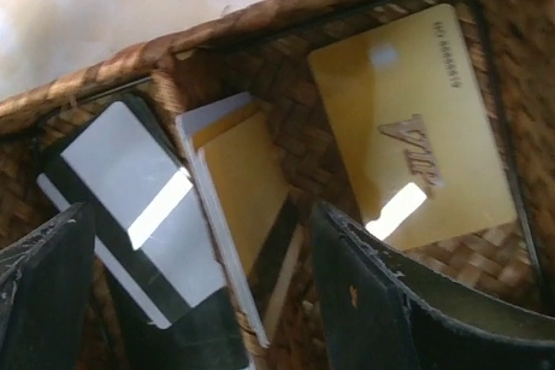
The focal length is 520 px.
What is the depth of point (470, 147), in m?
0.191
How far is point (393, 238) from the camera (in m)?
0.205
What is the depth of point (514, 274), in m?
0.198
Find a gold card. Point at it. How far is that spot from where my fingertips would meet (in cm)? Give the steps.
Where the fingertips would meet: pixel (201, 215), depth ~ 14.9 cm
Gold card: pixel (394, 76), depth ~ 19.3 cm
Forward = object depth - fingertip depth = 19.3 - 14.9 = 4.4 cm
Right of the fingertips ~ 7.0 cm
Down from the fingertips ~ -4.5 cm
Straight-line distance = sqrt(forward**2 + right**2 + down**2) = sqrt(4.4**2 + 7.0**2 + (-4.5)**2) = 9.4 cm
